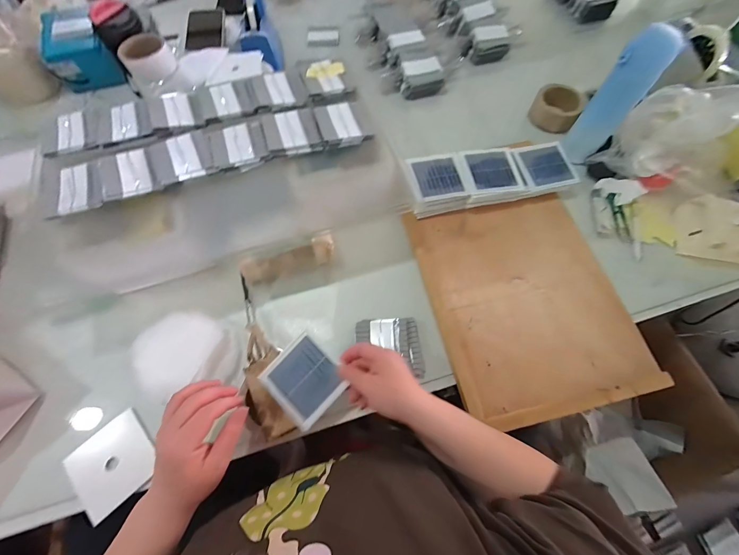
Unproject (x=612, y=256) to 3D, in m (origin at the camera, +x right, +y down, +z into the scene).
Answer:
(0.430, -0.037, 0.556)

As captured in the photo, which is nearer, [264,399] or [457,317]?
[264,399]

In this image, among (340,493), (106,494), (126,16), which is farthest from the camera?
(126,16)

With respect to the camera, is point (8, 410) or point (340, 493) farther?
point (8, 410)

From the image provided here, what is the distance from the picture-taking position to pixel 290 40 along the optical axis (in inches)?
31.28

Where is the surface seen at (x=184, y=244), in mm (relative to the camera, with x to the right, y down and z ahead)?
(-262, -46, 447)

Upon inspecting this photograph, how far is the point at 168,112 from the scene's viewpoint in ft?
1.664

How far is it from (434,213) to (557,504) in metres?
0.434

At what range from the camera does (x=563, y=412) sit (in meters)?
0.433

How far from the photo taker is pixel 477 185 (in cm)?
55.3

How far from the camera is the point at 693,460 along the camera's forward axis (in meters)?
0.780

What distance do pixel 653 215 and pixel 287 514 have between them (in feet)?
2.433

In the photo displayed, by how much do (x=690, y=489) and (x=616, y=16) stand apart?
1.266m

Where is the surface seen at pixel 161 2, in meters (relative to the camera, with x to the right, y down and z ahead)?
(-0.564, -0.744, 0.853)

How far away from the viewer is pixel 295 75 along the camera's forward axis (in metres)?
0.553

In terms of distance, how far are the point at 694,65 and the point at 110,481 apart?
129.1 centimetres

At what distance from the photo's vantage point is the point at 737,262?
0.535m

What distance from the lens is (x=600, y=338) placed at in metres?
0.485

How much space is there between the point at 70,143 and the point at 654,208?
0.994m

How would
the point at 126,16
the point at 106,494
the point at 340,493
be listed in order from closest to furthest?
the point at 340,493 → the point at 106,494 → the point at 126,16

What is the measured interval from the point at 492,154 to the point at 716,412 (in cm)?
81.1

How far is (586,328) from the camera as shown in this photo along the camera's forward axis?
49.6 cm

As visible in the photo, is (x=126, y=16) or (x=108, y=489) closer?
(x=108, y=489)
